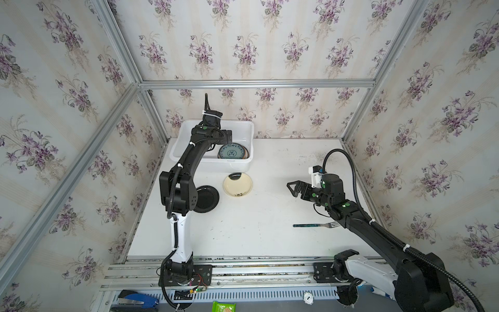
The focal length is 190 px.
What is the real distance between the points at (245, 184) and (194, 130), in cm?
43.0
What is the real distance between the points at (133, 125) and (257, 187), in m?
0.70
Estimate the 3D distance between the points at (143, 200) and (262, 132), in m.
0.79
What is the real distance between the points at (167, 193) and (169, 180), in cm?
3.8
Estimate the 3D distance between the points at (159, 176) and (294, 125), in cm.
91.5
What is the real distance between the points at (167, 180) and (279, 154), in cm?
76.3
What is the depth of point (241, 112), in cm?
117.0
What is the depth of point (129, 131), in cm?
91.7
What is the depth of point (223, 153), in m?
1.10
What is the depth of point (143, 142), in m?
1.04
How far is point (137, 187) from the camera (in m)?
0.97
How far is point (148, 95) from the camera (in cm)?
101.5
